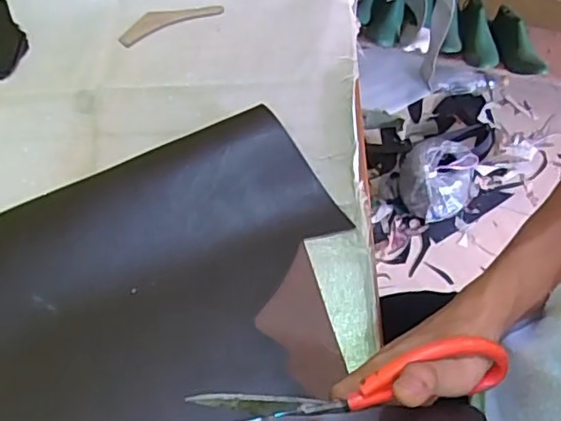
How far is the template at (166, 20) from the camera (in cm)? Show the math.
Opposite edges: (119, 42), (221, 5)
Actual size ≈ 15.8 cm
Size in pixels = sqrt((221 - 119)^2 + (42 - 5)^2) = 109 px
Focal length ≈ 610 px
Depth = focal length * actual size / size in pixels = 610 * 15.8 / 109 = 88.4 cm
